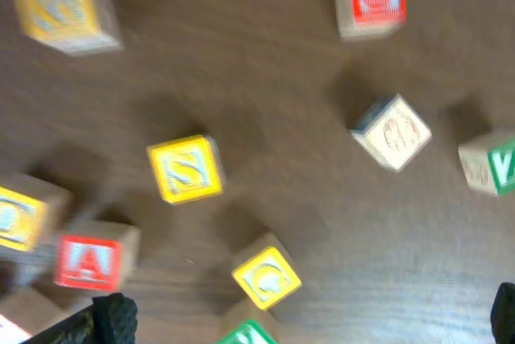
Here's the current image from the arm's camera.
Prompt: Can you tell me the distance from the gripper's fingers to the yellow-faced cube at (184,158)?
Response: Around 0.121 m, I'd say.

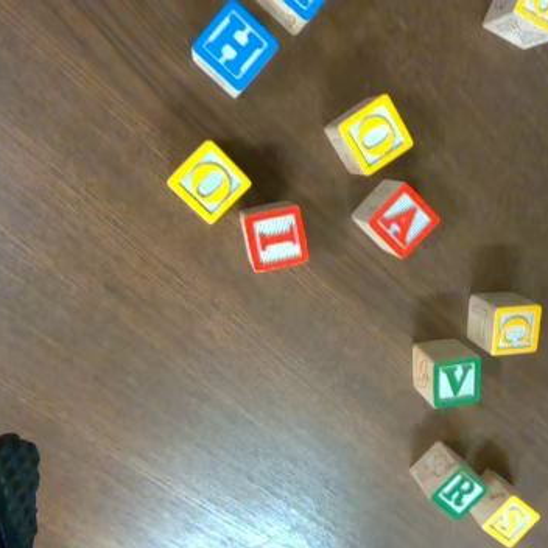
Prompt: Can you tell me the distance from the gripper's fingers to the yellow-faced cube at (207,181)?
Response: Around 0.178 m, I'd say.

